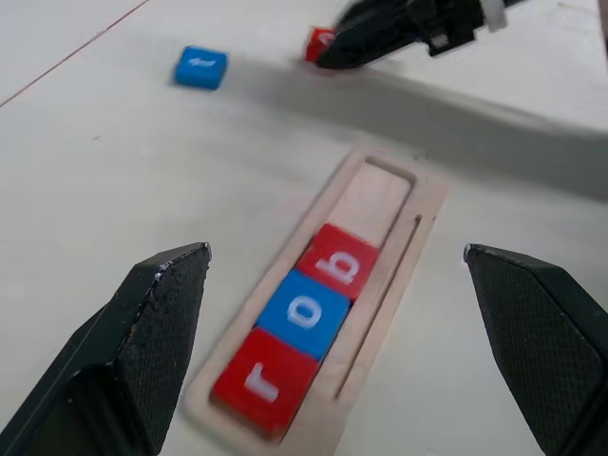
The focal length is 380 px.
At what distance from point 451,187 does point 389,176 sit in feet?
0.125

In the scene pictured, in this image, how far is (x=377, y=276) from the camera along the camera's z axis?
18.2cm

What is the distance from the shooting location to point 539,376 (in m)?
0.072

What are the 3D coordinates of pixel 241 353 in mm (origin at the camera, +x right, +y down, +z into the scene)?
(-25, 50, 150)

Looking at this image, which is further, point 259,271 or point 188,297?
point 259,271

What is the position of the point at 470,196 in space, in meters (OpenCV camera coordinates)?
(0.098, -0.019, 0.219)

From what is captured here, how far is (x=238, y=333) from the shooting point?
6.28 inches

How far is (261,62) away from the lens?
0.268 m

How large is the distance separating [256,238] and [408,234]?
80mm

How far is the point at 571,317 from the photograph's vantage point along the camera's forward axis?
2.50 inches

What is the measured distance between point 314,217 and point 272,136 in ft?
0.214

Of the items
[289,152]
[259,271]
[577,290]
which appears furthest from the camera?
[289,152]

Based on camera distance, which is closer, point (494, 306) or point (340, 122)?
point (494, 306)

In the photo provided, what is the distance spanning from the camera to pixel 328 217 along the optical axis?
201mm

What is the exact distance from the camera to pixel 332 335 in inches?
6.25

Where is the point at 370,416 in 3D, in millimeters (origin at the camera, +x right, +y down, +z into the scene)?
(27, 75, 149)

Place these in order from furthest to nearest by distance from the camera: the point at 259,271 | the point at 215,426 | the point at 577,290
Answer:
the point at 259,271 > the point at 215,426 > the point at 577,290

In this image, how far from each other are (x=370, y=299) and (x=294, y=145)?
10.6cm

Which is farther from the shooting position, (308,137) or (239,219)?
(308,137)

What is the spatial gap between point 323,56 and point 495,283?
0.226 m

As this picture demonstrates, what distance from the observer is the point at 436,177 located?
0.736 feet

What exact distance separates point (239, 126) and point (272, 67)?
63mm

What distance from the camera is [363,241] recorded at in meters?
0.188
